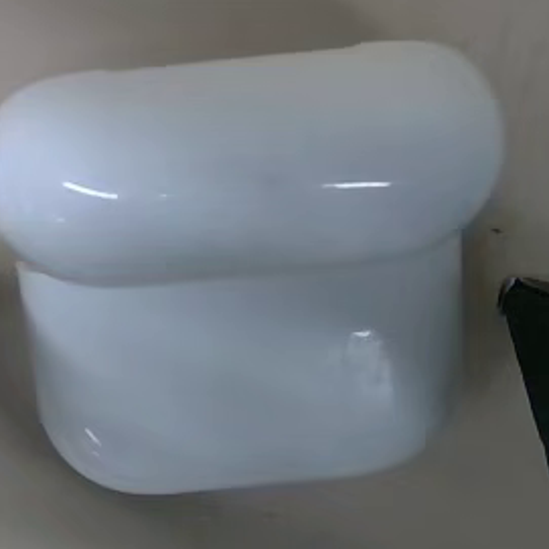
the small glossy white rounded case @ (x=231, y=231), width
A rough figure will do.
I'd put it at 5 centimeters.
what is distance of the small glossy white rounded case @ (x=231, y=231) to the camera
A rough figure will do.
Around 7 centimeters.
